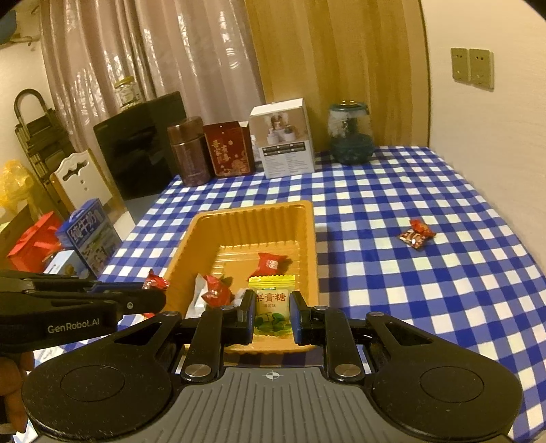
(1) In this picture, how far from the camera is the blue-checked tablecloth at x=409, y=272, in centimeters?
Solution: 33.9 cm, roughly.
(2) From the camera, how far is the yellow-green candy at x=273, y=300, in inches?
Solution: It's roughly 5.5 in from the lens.
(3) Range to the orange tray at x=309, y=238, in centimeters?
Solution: It's about 34.9 cm away.
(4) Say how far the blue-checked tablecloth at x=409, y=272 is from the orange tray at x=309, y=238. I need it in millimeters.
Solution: About 163 mm apart.
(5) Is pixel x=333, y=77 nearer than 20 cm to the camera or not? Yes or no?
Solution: No
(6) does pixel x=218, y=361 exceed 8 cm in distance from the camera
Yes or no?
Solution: No
